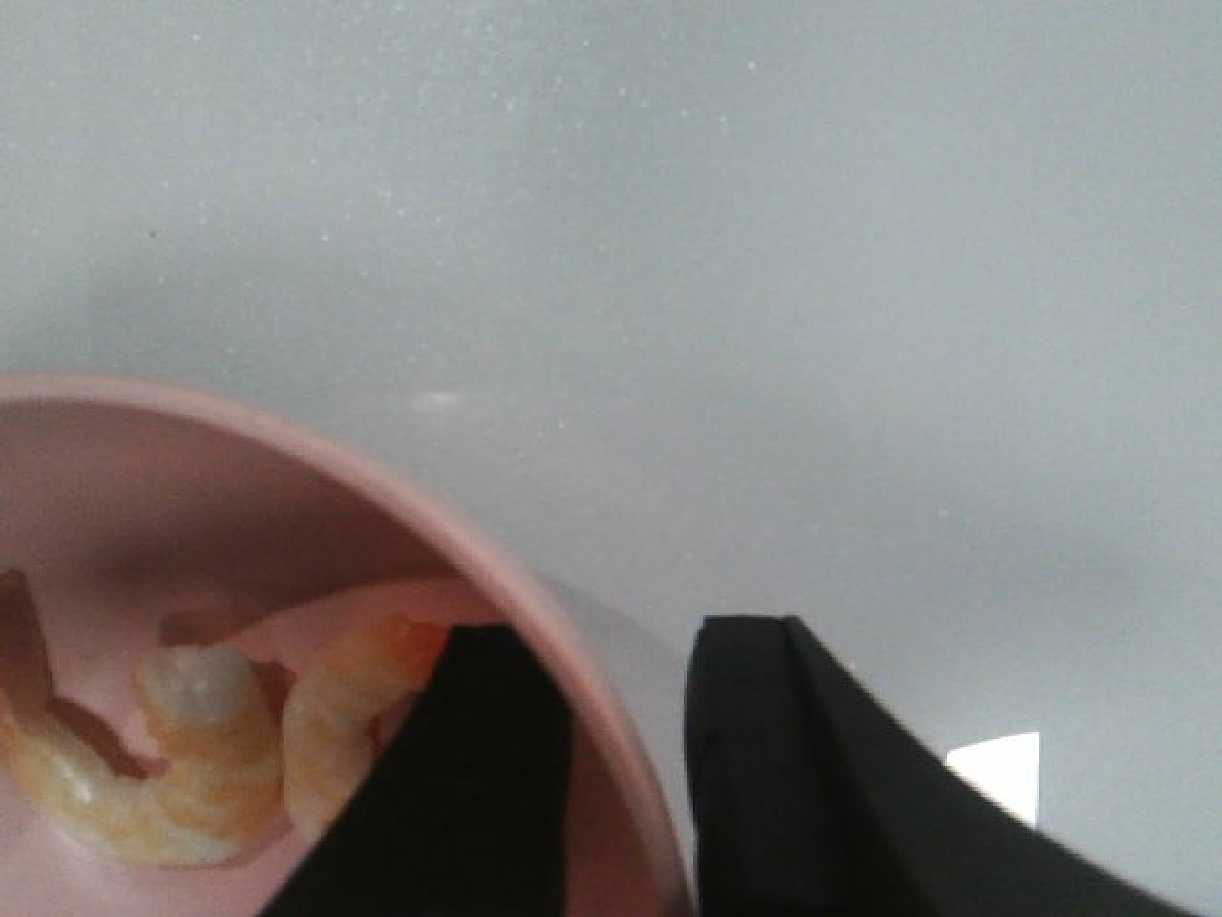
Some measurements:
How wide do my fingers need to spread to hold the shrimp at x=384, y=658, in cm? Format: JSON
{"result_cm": 1.4}

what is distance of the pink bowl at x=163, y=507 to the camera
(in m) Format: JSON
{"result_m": 0.149}

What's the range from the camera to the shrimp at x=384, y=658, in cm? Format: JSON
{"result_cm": 14.9}

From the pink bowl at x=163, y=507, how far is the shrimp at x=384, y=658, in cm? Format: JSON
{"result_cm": 4.2}

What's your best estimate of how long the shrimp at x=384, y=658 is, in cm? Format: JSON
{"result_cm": 3.6}

